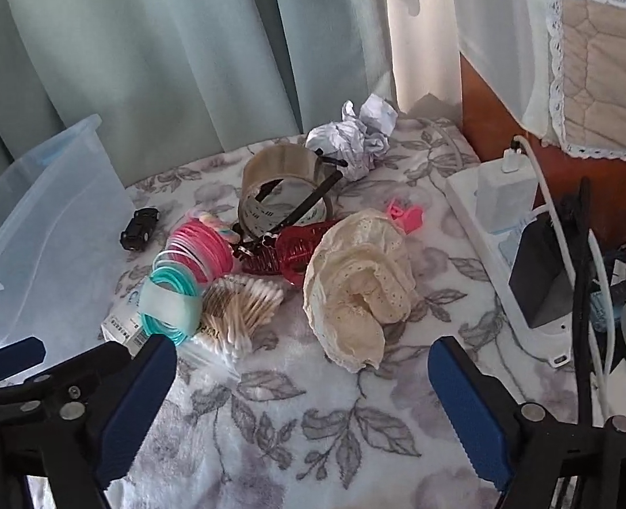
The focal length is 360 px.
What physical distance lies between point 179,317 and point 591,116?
0.374 metres

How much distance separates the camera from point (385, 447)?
0.198 m

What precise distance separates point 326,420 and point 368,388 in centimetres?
3.6

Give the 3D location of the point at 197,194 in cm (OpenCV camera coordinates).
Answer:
(-15.4, -8.0, 45.2)

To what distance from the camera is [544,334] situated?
19.3cm

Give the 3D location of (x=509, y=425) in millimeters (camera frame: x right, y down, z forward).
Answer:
(45, 39, 65)

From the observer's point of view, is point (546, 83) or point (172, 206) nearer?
point (546, 83)

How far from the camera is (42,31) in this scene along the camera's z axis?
28.7 cm

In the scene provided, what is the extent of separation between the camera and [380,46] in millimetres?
380

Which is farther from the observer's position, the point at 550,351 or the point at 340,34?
the point at 340,34

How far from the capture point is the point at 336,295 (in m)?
0.246

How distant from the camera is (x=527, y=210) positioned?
24.0 centimetres

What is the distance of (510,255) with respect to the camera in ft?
0.752

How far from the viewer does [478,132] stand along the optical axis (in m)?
0.358

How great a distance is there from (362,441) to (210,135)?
1.386 ft

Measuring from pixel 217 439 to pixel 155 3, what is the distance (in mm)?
460

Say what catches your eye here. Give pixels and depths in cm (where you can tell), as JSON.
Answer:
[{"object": "cream lace scrunchie", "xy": [361, 288]}, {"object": "clear plastic bin", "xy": [22, 248]}, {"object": "white power strip", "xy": [493, 225], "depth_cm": 24.9}, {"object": "tape roll", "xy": [275, 173], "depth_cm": 28.7}, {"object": "green curtain", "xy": [119, 6], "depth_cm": 30.2}]
